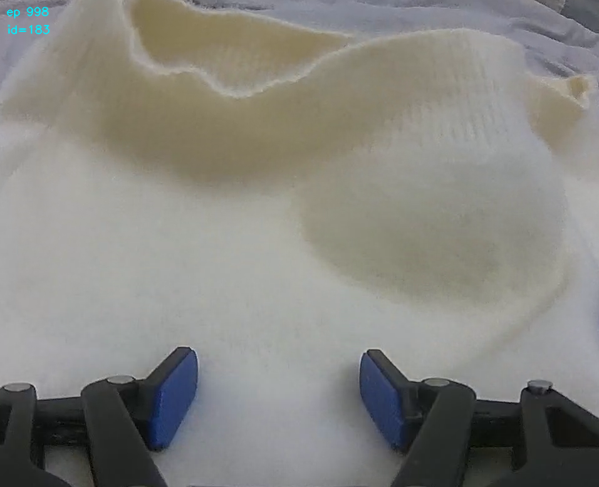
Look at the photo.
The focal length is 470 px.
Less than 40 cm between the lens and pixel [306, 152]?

Yes.

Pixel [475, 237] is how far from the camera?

The depth is 17.1 cm.

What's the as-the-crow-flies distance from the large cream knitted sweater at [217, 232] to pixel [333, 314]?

About 5.5 cm.

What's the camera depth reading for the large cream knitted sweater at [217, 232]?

That's 17.8 cm.

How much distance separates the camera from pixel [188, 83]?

About 18.7 cm.

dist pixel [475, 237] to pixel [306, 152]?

It's about 7.5 cm.

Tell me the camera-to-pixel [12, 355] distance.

Estimated at 12.4 cm.

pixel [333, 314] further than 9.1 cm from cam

Yes.

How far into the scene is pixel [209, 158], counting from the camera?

About 19.1 cm.

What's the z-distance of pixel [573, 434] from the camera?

About 7.6 cm.

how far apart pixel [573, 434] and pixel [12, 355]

Around 15.3 cm, point to point.

